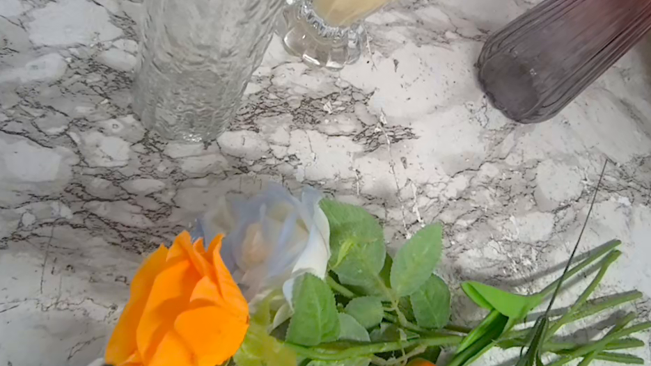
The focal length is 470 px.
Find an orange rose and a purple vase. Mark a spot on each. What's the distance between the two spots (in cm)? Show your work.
Orange rose: at (183, 323), depth: about 19.4 cm
Purple vase: at (568, 39), depth: about 40.1 cm
Difference in the image plane: about 30.1 cm
Depth difference = 40.1 - 19.4 = 20.7 cm
Straight-line distance = sqrt(difference in the image plane^2 + depth difference^2) = sqrt(30.1^2 + 20.7^2) = 36.5 cm
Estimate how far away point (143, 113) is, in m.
0.323
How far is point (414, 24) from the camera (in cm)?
49.2
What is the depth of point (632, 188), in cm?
53.2
